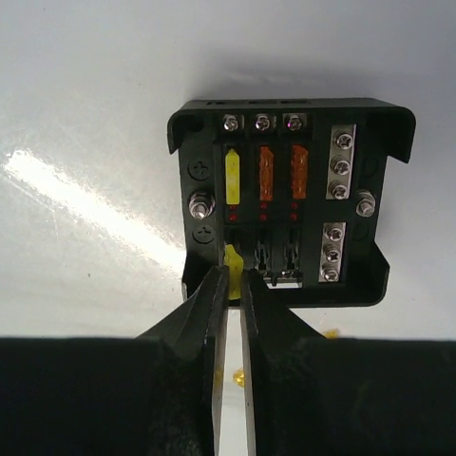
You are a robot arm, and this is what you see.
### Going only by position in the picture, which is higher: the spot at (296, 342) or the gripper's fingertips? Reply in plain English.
In the picture, the gripper's fingertips appear higher than the spot at (296, 342).

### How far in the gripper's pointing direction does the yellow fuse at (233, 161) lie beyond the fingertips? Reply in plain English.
The approach-axis offset between the TCP and the yellow fuse at (233, 161) is 0.026 m.

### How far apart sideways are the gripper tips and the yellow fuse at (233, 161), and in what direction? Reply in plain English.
The left/right gap between the gripper fingers and the yellow fuse at (233, 161) measures 0.003 m to the right.

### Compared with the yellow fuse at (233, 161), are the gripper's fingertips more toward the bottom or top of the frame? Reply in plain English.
The gripper's fingertips are nearer the bottom of the frame than the yellow fuse at (233, 161).

